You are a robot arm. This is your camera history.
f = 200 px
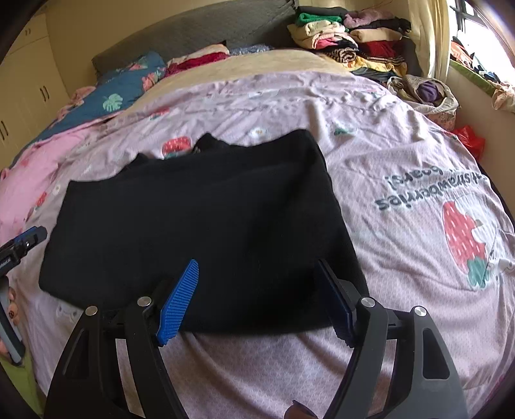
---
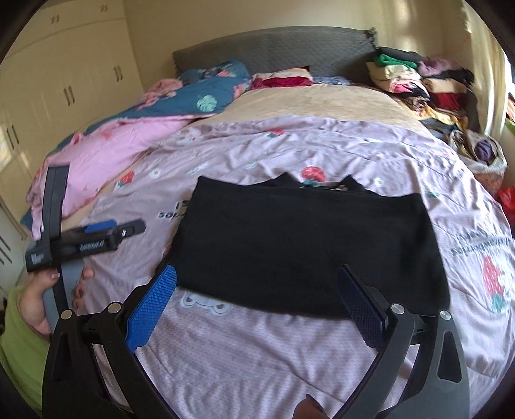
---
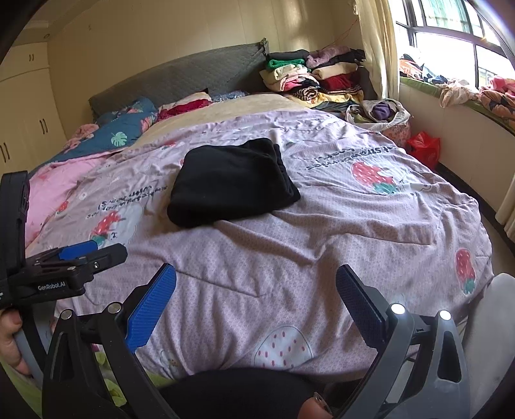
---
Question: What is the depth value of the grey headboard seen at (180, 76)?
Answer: 64.5 inches

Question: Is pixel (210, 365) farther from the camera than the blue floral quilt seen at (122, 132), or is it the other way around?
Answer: The blue floral quilt seen at (122, 132)

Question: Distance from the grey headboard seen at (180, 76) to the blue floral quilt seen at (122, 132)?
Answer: 45.3 inches

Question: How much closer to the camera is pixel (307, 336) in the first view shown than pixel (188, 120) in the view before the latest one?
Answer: 31.8 inches

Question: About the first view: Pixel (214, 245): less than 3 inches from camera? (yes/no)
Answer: No

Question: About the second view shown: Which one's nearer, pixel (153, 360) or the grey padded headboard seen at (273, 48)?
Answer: Pixel (153, 360)

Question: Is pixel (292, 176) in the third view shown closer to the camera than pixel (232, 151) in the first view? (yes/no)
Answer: No

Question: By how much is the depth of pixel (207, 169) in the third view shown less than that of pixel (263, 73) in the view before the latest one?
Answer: 45.2 inches

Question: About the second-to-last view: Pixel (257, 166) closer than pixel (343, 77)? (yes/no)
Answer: Yes

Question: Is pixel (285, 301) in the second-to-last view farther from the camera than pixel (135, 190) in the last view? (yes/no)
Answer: No

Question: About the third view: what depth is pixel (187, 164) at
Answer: 14.0 inches

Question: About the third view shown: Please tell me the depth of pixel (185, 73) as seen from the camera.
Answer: 64.1 inches

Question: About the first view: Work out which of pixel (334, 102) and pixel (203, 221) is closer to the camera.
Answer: Pixel (203, 221)

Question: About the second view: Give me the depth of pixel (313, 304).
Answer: 8.2 inches

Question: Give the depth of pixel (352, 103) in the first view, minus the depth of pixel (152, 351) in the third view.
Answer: 7.8 inches

